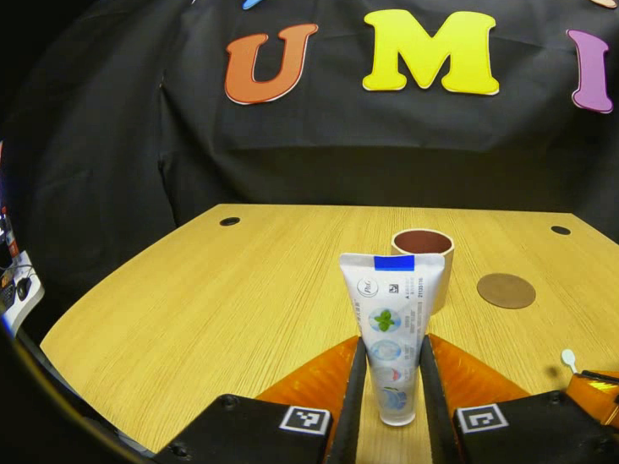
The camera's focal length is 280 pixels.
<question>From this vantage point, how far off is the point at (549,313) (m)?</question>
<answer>Estimated at 0.228 meters.</answer>
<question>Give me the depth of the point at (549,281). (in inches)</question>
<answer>Maybe 11.1 inches.</answer>
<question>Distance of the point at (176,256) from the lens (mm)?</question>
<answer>About 501 millimeters from the camera.</answer>
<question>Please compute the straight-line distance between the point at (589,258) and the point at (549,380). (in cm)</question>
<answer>It's about 33.9 centimeters.</answer>
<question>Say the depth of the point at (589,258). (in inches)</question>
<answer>Depth: 11.5 inches.</answer>
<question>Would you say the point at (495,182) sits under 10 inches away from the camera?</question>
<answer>No</answer>
